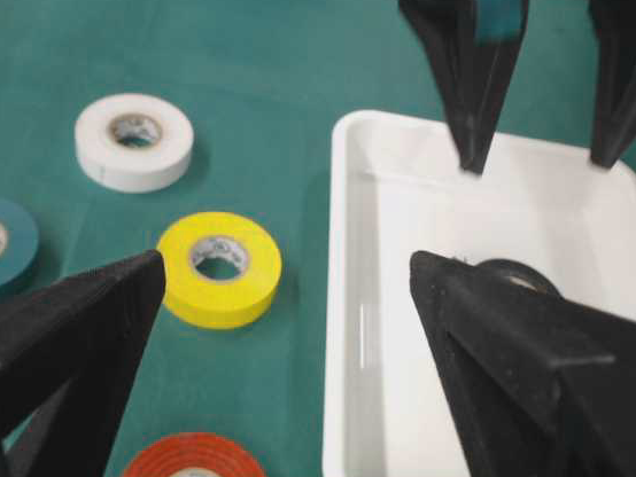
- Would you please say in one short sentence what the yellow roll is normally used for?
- It is tape, normally used for sticking, wrapping or insulating things.
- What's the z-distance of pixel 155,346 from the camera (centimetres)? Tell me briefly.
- The camera is 41.1 centimeters from pixel 155,346.
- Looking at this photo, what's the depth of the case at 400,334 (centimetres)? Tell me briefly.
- Around 45.2 centimeters.
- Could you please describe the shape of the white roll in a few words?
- A round ring with a hole
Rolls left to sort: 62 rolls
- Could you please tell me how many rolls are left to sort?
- 62 rolls
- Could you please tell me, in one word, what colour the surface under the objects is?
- Green
